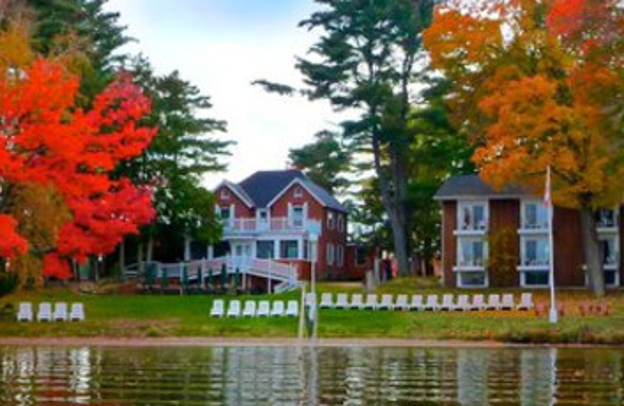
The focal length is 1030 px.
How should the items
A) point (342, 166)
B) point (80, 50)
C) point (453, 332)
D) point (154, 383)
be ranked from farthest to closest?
point (342, 166) → point (80, 50) → point (453, 332) → point (154, 383)

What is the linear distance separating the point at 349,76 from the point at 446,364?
139ft

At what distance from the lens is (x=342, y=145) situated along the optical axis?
2578 inches

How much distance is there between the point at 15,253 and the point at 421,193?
3297cm

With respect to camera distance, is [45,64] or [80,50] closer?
[45,64]

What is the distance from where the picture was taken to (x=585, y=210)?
4713 centimetres

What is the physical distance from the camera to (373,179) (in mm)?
77801

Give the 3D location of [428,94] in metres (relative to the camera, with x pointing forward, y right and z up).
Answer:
(64.09, 7.27, 6.75)

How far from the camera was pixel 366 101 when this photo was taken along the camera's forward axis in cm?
6319

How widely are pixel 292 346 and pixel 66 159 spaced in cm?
1279

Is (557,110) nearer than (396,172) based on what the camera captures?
Yes

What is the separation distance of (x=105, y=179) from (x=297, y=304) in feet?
30.8

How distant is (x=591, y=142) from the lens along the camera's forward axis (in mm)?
45268

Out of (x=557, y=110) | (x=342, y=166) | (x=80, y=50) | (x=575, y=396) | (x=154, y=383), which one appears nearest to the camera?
(x=575, y=396)

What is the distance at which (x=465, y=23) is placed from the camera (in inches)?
1907

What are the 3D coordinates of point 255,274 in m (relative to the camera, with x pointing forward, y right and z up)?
(64.25, -3.38, -4.41)

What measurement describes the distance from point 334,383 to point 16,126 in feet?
82.7

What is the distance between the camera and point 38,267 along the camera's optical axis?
42052 mm

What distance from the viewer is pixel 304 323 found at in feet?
132

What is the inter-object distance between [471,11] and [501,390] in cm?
3403

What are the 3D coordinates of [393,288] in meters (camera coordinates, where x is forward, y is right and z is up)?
(57.95, 4.59, -4.82)

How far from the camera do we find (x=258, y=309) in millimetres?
43740

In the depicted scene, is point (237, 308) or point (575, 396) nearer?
point (575, 396)
